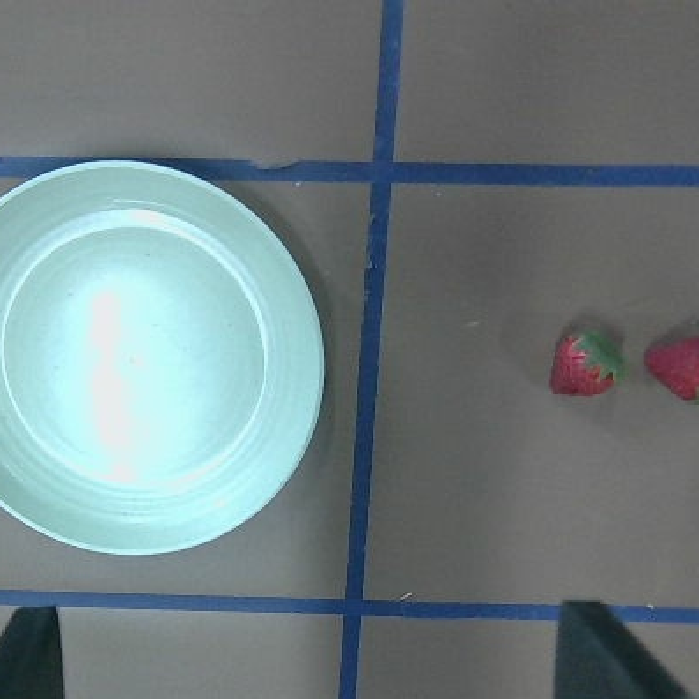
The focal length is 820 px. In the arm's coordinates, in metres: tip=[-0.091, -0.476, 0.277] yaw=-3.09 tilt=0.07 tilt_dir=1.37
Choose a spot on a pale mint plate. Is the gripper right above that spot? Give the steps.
Pale mint plate: pixel (125, 347)
Going straight down, the gripper lands at: (291, 354)
Error right in the image ≈ -0.085 m
Error up in the image ≈ 0.003 m
Image right, in the arm's axes = (cos(yaw), sin(yaw)) = (cos(-3.09), sin(-3.09)) = (-0.999, -0.052)
Image up, in the arm's axes = (-sin(yaw), cos(yaw)) = (0.052, -0.999)
Move = error right × image right + error up × image up = -0.085 × (-0.999, -0.052) + 0.003 × (0.052, -0.999) = (0.085, 0.001) m
Target = tip + move = (-0.091, -0.476) + (0.085, 0.001) = (-0.006, -0.475) m
Distance to move = √(0.085² + 0.001²) = 0.085 m
Lined up (within 0.02 m)? 0.085 ≥ 0.02, so no
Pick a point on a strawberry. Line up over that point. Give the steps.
Strawberry: pixel (588, 360)
Going straight down, the gripper lands at: (291, 354)
Error right in the image ≈ 0.142 m
Error up in the image ≈ -0.002 m
Image right, in the arm's axes = (cos(yaw), sin(yaw)) = (cos(-3.09), sin(-3.09)) = (-0.999, -0.052)
Image up, in the arm's axes = (-sin(yaw), cos(yaw)) = (0.052, -0.999)
Move = error right × image right + error up × image up = 0.142 × (-0.999, -0.052) + (-0.002) × (0.052, -0.999) = (-0.142, -0.005) m
Target = tip + move = (-0.091, -0.476) + (-0.142, -0.005) = (-0.233, -0.481) m
Distance to move = √((-0.142)² + (-0.005)²) = 0.142 m
Lined up before moving (within 0.02 m)? 0.142 ≥ 0.02, so no
